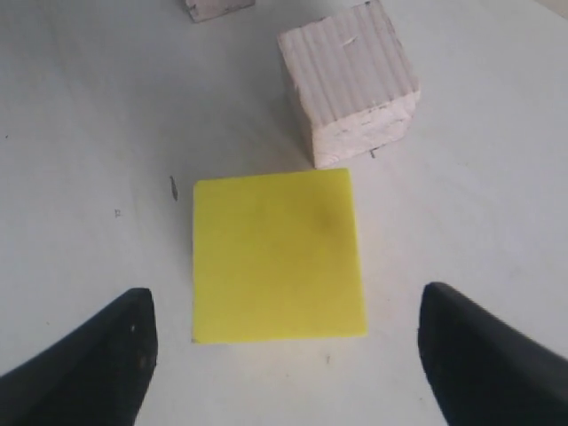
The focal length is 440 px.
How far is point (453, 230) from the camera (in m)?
0.21
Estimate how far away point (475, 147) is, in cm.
22.5
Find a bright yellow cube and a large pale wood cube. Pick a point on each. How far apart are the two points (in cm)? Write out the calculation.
Bright yellow cube: pixel (277, 271), depth ~ 15.4 cm
Large pale wood cube: pixel (350, 79), depth ~ 18.8 cm
Gap across the image ~ 8.2 cm
Depth gap = 18.8 - 15.4 = 3.4 cm
Total distance = sqrt(gap across the image**2 + depth gap**2) = sqrt(8.2**2 + 3.4**2) = 8.9 cm
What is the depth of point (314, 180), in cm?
16.3
